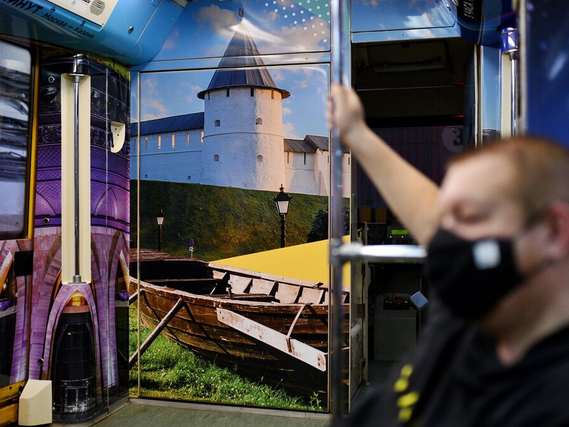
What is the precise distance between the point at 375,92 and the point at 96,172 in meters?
2.69

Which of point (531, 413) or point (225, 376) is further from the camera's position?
point (225, 376)

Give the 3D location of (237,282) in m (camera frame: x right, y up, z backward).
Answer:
(-0.30, -0.44, -3.76)

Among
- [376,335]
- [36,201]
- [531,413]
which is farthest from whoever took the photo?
[376,335]

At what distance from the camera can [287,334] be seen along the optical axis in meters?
3.66

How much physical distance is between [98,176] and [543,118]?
3006 millimetres

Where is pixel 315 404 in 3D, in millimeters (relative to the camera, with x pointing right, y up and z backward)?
(192, -1180, -3636)

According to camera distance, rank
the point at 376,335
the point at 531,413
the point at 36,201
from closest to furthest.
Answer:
the point at 531,413, the point at 36,201, the point at 376,335

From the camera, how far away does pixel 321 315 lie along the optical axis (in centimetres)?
362

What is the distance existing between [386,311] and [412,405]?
3.98m

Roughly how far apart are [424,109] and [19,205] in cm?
348

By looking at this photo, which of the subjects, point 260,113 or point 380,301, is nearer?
point 260,113

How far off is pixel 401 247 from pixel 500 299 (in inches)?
14.8

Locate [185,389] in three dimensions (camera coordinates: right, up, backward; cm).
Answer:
(-64, -114, -383)

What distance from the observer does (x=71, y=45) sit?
333 centimetres

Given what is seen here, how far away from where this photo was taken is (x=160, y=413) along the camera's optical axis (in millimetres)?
3670

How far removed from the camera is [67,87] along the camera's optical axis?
3.43 m

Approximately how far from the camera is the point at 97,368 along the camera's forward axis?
357 centimetres

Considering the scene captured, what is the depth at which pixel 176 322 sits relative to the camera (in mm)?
3868

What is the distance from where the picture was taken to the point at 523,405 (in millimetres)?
709

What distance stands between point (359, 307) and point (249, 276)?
2.72ft

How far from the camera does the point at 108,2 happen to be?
3187 mm
